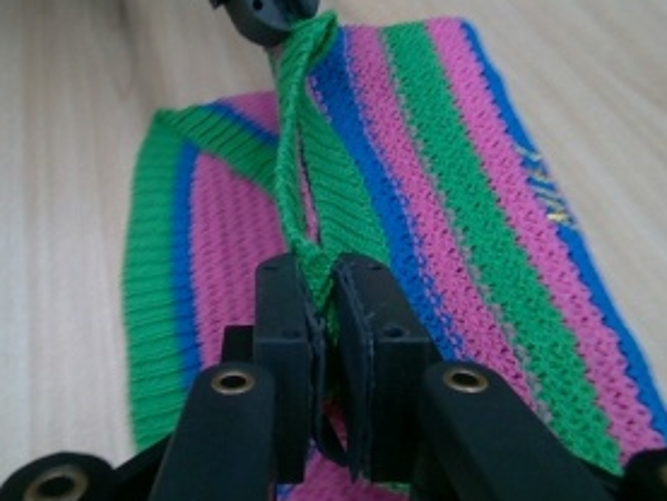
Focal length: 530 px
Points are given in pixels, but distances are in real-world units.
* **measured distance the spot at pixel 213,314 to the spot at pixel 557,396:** 10.3 centimeters
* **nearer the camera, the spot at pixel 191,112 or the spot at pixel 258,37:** The spot at pixel 258,37
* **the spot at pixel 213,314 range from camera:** 16.7 centimeters
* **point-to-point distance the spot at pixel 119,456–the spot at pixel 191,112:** 13.6 centimeters
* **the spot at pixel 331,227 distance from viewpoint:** 17.1 centimeters
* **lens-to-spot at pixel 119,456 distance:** 14.3 centimeters
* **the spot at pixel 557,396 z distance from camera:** 15.0 centimeters
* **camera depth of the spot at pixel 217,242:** 18.1 centimeters
